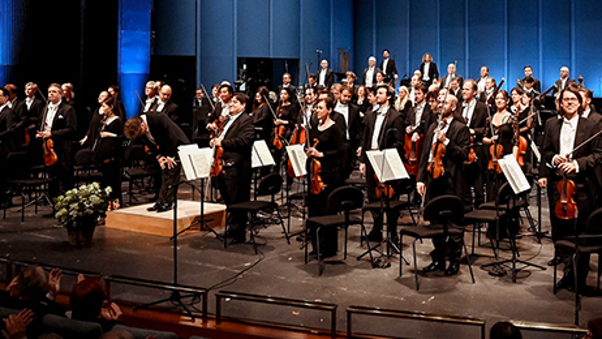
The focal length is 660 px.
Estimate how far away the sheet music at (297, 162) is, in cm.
676.0
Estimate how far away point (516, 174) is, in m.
5.852
